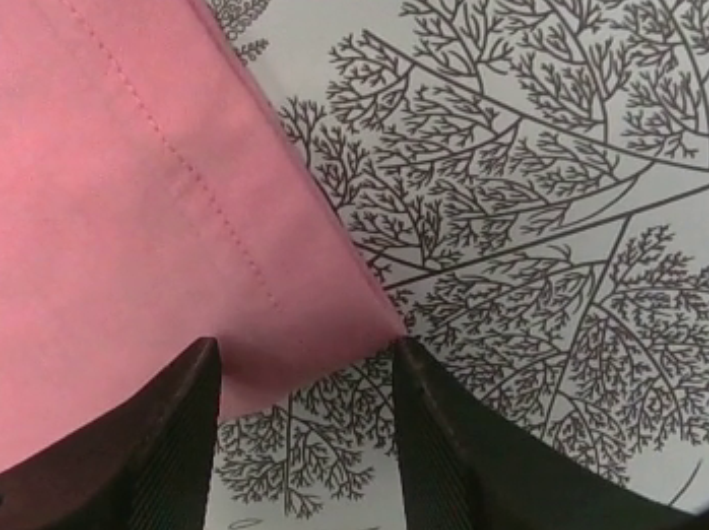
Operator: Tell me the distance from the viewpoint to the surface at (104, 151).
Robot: The surface at (104, 151) has a depth from the camera of 136 millimetres.
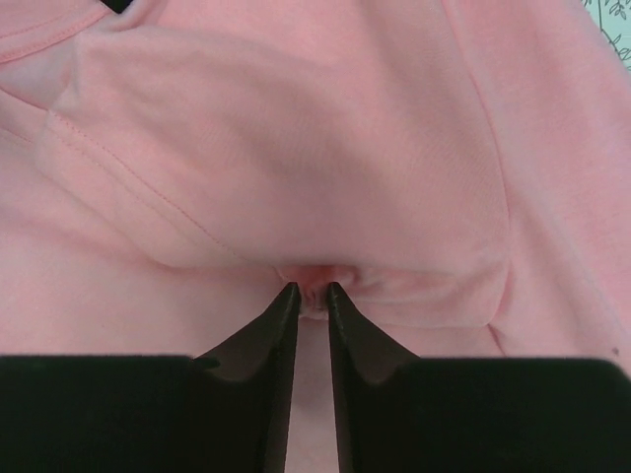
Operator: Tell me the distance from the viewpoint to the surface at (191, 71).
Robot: The surface at (191, 71) has a depth from the camera of 144 millimetres.
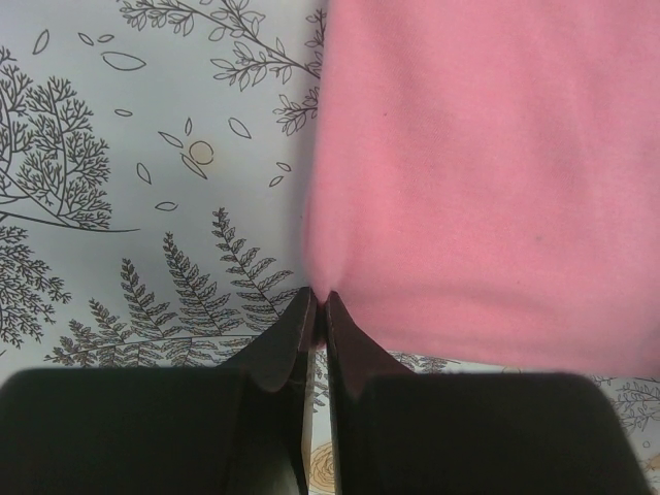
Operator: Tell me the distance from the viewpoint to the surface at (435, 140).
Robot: The surface at (435, 140) has a depth from the camera of 124 millimetres.
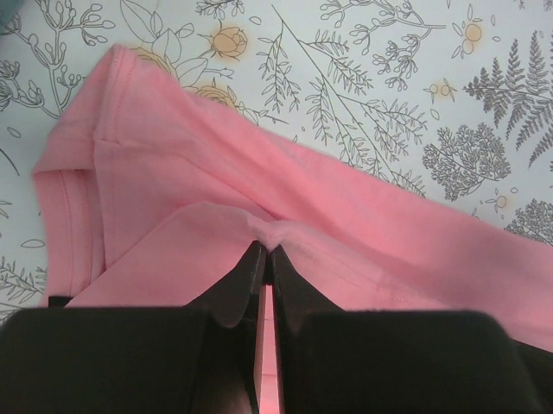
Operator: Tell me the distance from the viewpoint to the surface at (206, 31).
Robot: The surface at (206, 31) has a depth from the camera of 188 millimetres.
